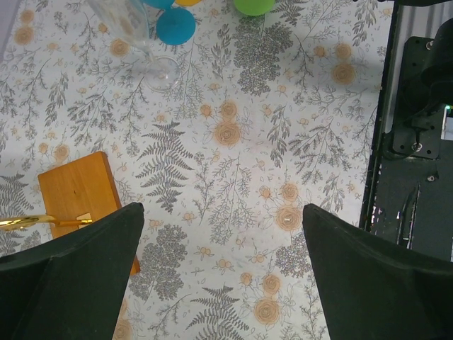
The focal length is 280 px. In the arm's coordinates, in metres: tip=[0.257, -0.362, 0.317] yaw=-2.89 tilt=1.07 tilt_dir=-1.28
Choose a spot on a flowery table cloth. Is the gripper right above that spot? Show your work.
Flowery table cloth: at (262, 134)
Spot straight below the gripper: (239, 220)
Error right in the picture ~ 0.041 m
Error up in the picture ~ 0.142 m
Picture right, in the arm's axes = (cos(yaw), sin(yaw)) = (cos(-2.89), sin(-2.89)) = (-0.969, -0.249)
Picture up, in the arm's axes = (-sin(yaw), cos(yaw)) = (0.249, -0.969)
Move = error right * picture right + error up * picture up = 0.041 * (-0.969, -0.249) + 0.142 * (0.249, -0.969) = (-0.004, -0.148) m
Goal = tip + move = (0.257, -0.362) + (-0.004, -0.148) = (0.253, -0.510) m
Length of the move = sqrt((-0.004)**2 + (-0.148)**2) = 0.148 m
Lined up (within 0.02 m)? 0.148 >= 0.02, so no
